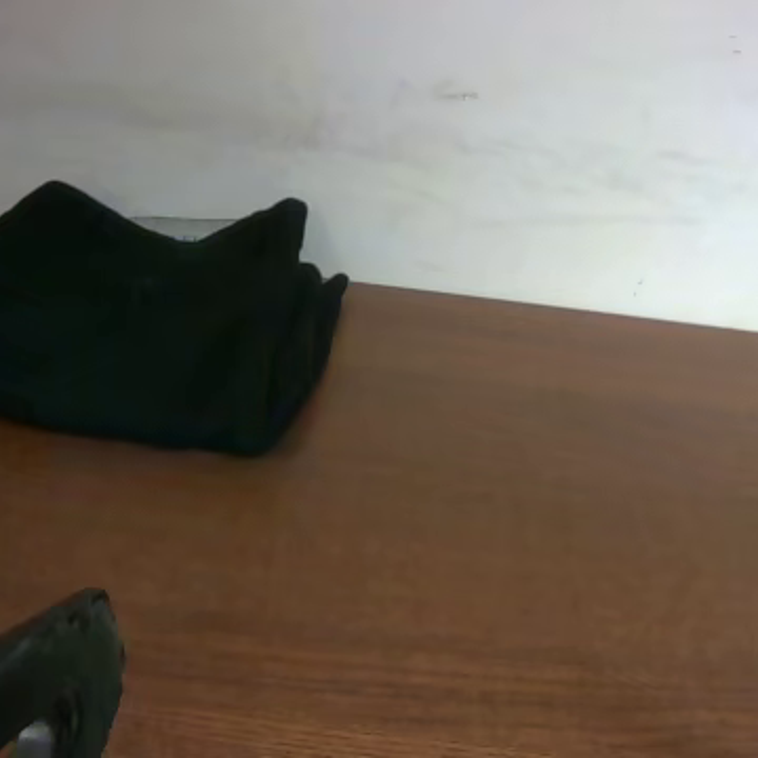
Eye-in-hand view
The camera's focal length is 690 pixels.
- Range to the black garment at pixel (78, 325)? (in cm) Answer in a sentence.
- The camera is separated from the black garment at pixel (78, 325) by 45.2 centimetres.
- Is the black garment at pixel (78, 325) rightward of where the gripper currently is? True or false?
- False.
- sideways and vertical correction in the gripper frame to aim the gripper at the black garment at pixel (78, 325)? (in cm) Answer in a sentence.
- In the end effector's frame, pointing the fingers straight at the black garment at pixel (78, 325) calls for a shift of 25.2 centimetres left and 9.3 centimetres down.
